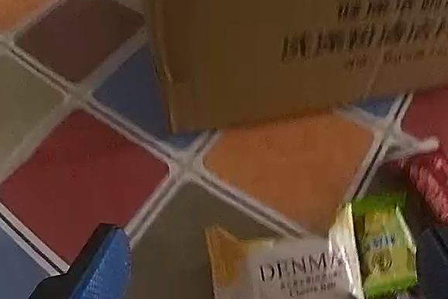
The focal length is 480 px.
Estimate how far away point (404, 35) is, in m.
0.209
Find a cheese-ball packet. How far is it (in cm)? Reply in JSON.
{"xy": [267, 283], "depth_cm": 16.4}
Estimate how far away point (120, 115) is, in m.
0.237
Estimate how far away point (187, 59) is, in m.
0.184
